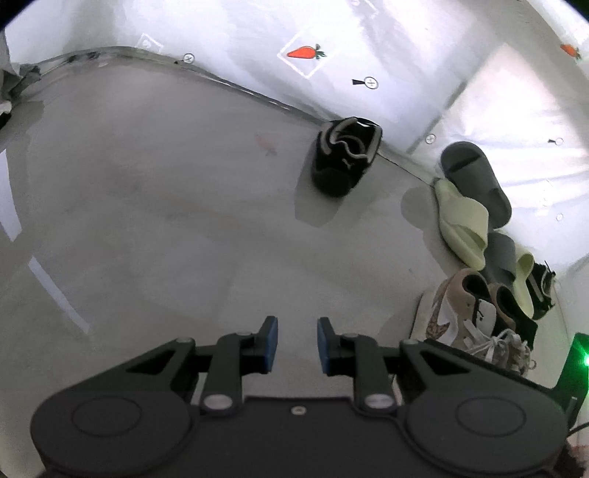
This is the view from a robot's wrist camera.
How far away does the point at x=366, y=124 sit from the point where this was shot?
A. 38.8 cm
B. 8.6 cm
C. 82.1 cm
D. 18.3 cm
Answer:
A
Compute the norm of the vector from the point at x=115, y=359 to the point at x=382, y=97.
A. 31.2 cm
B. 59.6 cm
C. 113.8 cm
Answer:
B
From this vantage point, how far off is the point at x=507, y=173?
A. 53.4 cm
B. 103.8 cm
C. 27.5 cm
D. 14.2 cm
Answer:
A
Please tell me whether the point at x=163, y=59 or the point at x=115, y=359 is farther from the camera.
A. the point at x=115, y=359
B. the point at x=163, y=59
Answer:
B
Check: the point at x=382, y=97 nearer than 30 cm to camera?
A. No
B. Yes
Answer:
A
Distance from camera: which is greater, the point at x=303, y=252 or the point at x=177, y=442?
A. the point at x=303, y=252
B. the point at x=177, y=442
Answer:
A
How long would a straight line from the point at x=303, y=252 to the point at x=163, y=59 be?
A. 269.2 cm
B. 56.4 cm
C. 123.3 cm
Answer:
B
